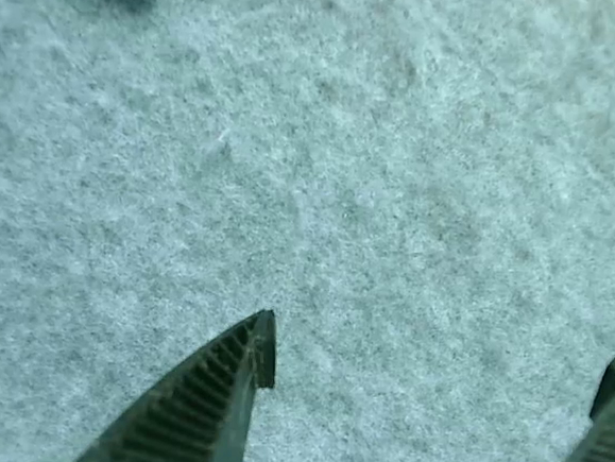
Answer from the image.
Report the depth value at the spot at pixel (102, 332). Give it in millimeters. Number only. -> 160
How far from the spot at pixel (108, 39) is the spot at pixel (270, 192) in millimeters? Number only. -> 71
How far is the spot at pixel (270, 192) from where the picture was taken in millimeters? Number only. -> 167
please estimate depth for the spot at pixel (108, 39)
Give it in millimeters. Number only. -> 157
How much is the distance from the spot at pixel (422, 35) to the spot at pixel (102, 332) in millimeters? Number only. -> 152
The spot at pixel (528, 80) — depth in millimeters? Number only. -> 181
If I drew a straight line from the spot at pixel (557, 187) to the spot at pixel (20, 341), how long would it be in millimeters? Number only. -> 198
